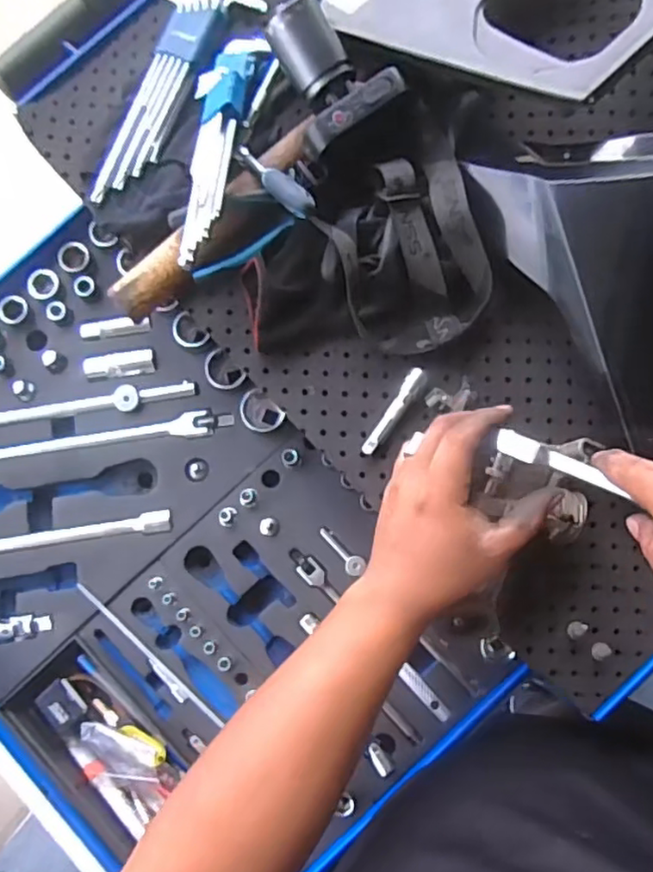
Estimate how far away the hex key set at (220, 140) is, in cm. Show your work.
Edge pixels: (264, 38), (178, 264)
True size ≈ 18.3 cm
Size in the image = √((264 − 178)² + (264 − 38)²) = 242 px
Focal length ≈ 630 px
Depth = focal length × true size / size in the image = 630 × 18.3 / 242 = 47.6 cm
